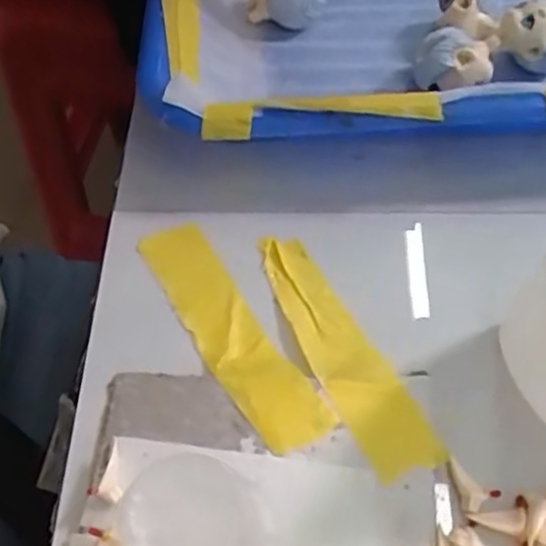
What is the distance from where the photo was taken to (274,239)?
8.76 inches

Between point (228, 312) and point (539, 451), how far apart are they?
9.8cm

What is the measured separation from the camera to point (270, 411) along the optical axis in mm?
193

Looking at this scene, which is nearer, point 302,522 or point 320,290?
point 302,522

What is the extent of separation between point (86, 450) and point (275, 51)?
16.4cm

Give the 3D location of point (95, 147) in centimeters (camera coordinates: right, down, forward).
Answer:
(-20.6, -14.6, 79.6)

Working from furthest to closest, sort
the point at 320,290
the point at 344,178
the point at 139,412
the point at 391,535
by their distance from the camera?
the point at 344,178, the point at 320,290, the point at 139,412, the point at 391,535

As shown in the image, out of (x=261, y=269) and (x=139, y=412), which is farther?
(x=261, y=269)

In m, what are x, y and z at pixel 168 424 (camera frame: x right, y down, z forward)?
(-0.029, 0.042, 0.193)

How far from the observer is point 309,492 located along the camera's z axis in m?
0.180

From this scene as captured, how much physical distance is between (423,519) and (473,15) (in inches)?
7.13

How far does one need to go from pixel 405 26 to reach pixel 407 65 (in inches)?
1.10

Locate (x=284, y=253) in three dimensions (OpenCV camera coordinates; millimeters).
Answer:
(4, -6, 221)

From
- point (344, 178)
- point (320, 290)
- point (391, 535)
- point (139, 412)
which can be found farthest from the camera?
point (344, 178)

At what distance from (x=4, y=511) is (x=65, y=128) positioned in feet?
1.905

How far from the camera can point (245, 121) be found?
0.698 ft

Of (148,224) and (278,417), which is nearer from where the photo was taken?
(278,417)

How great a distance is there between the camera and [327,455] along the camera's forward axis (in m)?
0.185

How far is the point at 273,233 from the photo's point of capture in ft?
0.745

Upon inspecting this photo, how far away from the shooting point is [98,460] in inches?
7.39

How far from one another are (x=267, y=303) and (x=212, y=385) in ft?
0.102

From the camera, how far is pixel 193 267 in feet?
0.721

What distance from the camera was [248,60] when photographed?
26.2 centimetres
